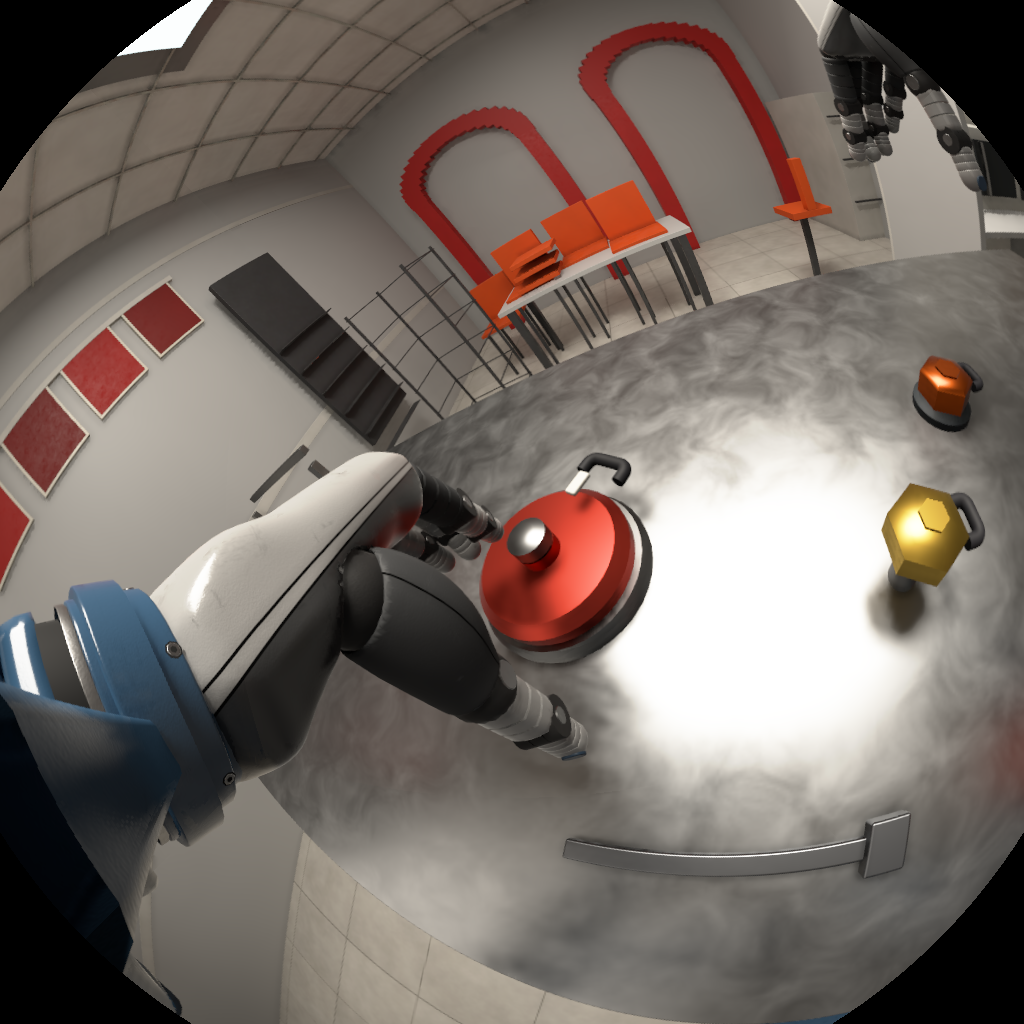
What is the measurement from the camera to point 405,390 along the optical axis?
282.7cm

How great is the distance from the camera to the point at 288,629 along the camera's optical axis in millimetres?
68

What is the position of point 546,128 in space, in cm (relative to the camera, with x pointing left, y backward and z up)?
(-31.8, -199.9, 353.3)

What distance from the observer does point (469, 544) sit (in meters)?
0.28

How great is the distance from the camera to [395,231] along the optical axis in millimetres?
3063

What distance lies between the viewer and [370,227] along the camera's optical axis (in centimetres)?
274.9

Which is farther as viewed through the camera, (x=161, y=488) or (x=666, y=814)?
(x=161, y=488)

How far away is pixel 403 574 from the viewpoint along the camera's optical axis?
0.10 metres

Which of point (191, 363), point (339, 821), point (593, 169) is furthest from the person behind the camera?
point (593, 169)

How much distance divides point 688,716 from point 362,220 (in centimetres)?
430.7

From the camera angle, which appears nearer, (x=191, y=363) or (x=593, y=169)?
(x=191, y=363)

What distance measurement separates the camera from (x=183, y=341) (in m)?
1.32

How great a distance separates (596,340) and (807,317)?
2.41 metres

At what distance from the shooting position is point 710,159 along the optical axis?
186.7 centimetres

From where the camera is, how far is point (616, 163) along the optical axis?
218.3cm

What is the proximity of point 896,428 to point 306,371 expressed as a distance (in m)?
2.52

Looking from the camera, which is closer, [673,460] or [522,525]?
[522,525]

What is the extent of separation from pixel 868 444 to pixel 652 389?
26.2cm

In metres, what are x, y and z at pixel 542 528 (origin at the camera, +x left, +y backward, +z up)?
(-0.024, -0.282, -0.013)

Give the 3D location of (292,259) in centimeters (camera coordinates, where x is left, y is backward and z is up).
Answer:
(171.3, -199.2, 197.0)

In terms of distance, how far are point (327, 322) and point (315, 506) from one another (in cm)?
270.1

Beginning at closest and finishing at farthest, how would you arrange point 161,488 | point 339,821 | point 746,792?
point 746,792 → point 339,821 → point 161,488

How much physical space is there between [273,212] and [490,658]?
362.1cm
